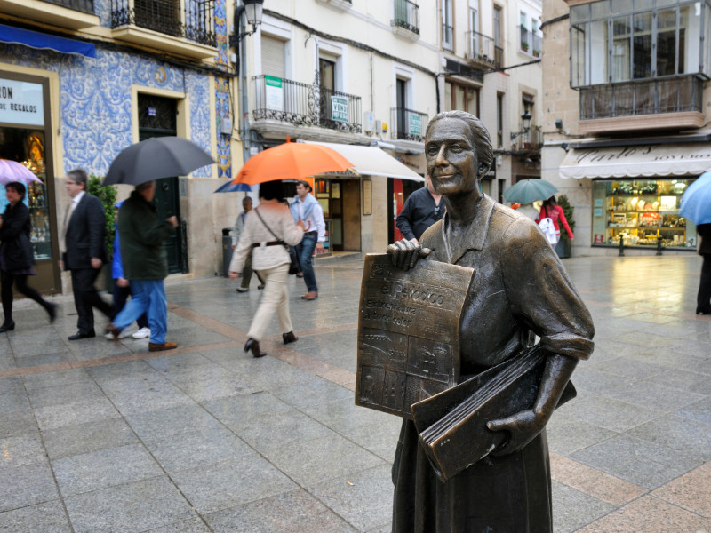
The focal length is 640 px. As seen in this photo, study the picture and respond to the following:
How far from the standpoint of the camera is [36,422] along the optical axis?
4.27 meters

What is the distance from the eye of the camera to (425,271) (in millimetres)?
1698

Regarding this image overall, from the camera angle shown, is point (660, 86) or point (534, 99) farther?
point (534, 99)

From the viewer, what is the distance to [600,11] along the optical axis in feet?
57.7

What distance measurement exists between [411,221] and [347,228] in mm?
12559

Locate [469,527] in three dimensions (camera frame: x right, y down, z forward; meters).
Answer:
(0.31, 0.70, 1.72)

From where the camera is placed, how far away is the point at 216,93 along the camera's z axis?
13.7 meters

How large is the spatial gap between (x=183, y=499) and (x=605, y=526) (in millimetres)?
1981

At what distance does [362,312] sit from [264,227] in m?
4.58

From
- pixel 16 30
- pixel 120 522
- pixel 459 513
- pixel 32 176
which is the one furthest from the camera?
pixel 16 30

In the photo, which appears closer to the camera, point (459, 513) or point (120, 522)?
point (459, 513)

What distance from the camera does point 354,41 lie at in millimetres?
17891

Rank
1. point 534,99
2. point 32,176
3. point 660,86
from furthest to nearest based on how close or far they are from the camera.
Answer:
point 534,99 > point 660,86 > point 32,176

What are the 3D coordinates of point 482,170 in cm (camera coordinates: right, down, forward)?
(36, -27, 180)

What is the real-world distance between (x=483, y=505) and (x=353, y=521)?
54.0 inches

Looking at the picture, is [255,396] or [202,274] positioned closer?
[255,396]

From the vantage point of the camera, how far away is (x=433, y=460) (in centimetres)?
155

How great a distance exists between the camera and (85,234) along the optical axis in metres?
6.64

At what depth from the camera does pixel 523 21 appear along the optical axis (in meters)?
27.7

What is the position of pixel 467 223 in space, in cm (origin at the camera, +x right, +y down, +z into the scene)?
(31, -12, 179)

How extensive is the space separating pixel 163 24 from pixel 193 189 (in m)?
3.22

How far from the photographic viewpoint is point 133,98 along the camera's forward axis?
12.0 meters

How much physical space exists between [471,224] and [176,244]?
39.7ft
